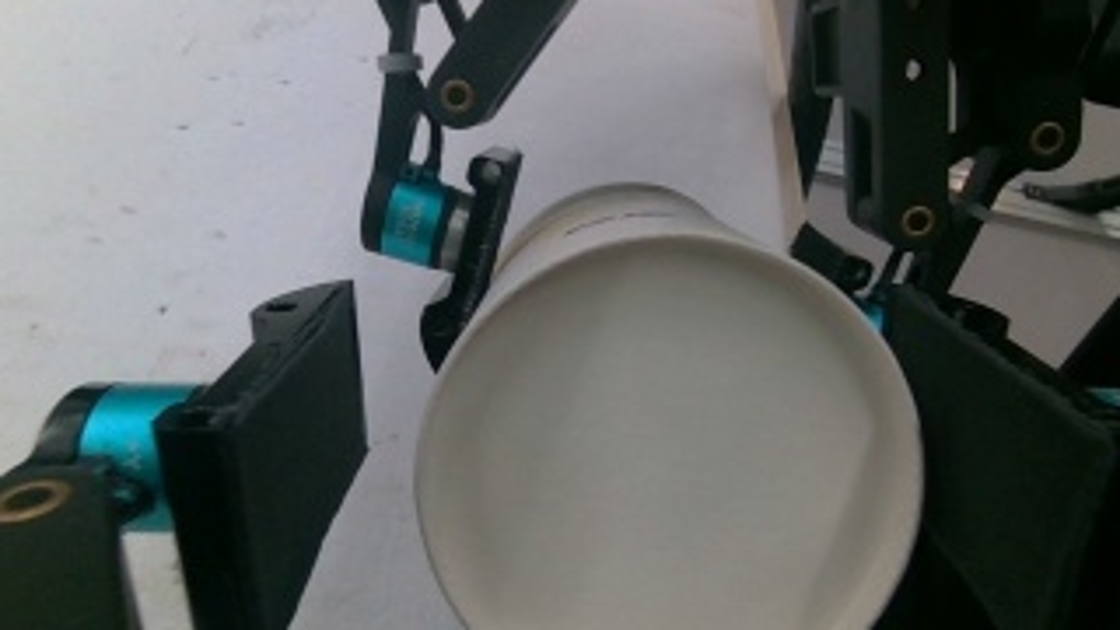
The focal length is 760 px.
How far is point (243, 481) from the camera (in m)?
0.075
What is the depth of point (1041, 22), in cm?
11.6
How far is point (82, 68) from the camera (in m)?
0.287
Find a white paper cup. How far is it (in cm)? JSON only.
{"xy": [670, 453], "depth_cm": 8.0}
